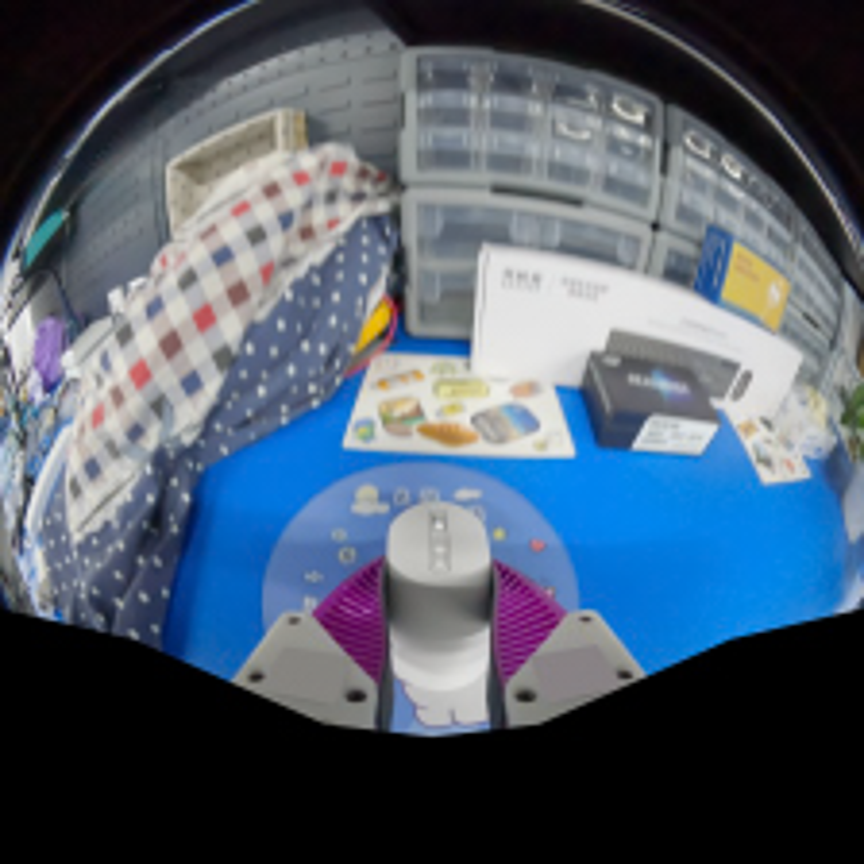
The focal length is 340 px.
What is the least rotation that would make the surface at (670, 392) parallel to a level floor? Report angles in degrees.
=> 3
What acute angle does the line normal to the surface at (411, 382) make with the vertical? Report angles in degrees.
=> 1
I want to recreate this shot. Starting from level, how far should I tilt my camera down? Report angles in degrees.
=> 46
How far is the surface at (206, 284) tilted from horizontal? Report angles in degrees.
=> 64
